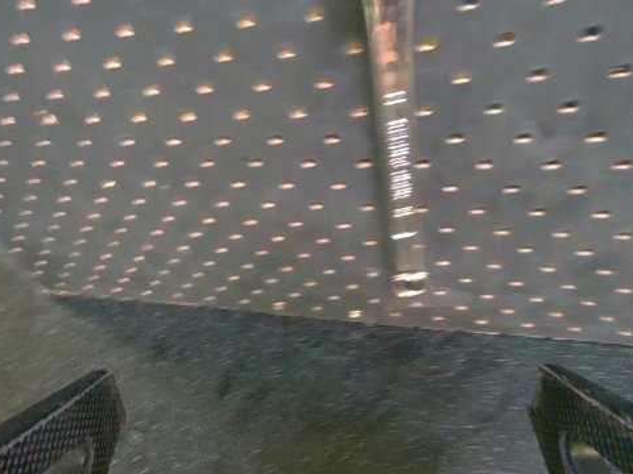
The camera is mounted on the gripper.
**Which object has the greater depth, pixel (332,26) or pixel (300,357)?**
pixel (300,357)

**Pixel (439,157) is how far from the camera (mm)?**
184

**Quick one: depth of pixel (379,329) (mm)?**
282

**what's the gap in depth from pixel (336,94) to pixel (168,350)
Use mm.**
125

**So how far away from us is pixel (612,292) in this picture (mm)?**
221

